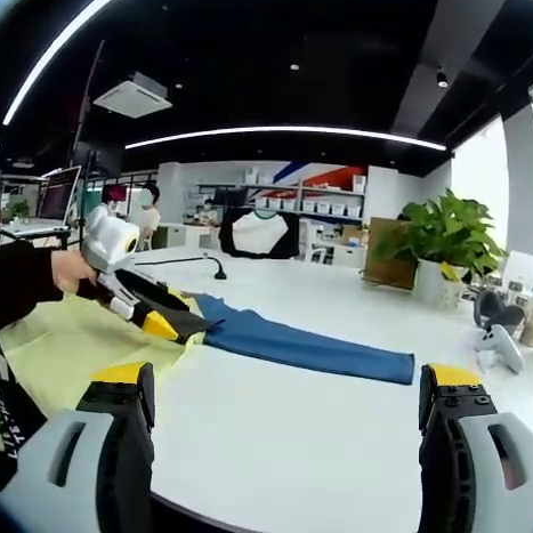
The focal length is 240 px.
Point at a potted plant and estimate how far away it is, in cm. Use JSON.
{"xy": [445, 231], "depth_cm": 57.6}
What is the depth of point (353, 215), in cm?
507.6
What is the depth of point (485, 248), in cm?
53.4
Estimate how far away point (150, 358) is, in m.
0.248
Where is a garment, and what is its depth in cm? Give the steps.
Location: (252, 235)
Edge pixels: (220, 232), (298, 235)
Apparent size = sqrt((298 - 220)**2 + (235 - 232)**2) = 78 px
Physical size ~ 45.2 cm
Distance from the camera = focal length * physical size / apparent size = 240 * 45.2 / 78 = 139.1 cm
